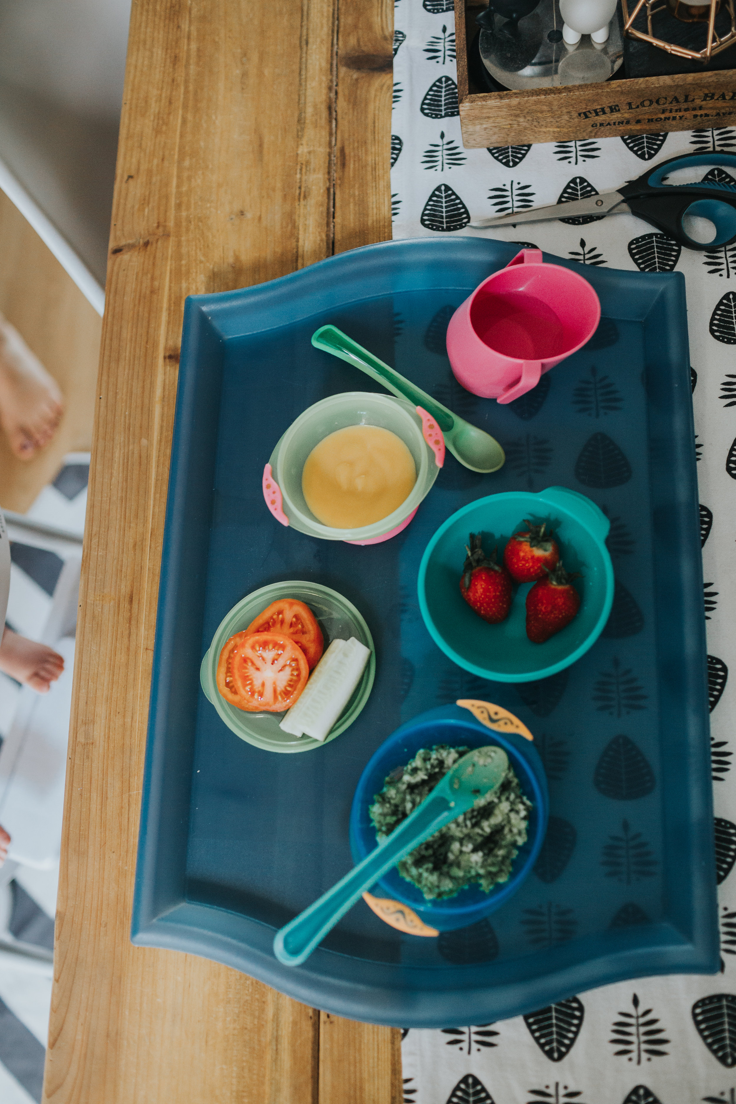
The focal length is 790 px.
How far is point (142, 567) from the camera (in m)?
0.603
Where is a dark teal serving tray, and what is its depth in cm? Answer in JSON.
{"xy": [579, 718], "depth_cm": 50.2}
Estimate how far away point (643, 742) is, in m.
0.499
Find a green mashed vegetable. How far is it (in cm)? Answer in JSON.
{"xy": [459, 838], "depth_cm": 45.0}
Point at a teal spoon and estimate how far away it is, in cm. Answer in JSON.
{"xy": [393, 850], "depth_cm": 43.2}
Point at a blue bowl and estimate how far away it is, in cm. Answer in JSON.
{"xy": [454, 737], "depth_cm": 48.6}
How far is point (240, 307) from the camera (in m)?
0.586
